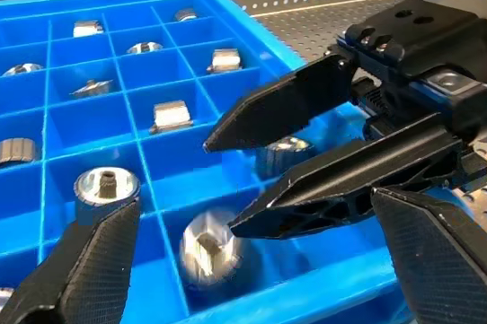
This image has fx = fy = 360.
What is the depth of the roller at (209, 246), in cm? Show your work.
Actual size ≈ 3.4 cm
Edge pixels: (198, 214), (221, 282)
Apparent size = sqrt((221 - 198)^2 + (282 - 214)^2) = 72 px
Distance = focal length * actual size / apparent size = 360 * 3.4 / 72 = 17.0 cm
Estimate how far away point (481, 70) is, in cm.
11.9
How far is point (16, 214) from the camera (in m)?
0.21
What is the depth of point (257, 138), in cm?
17.5
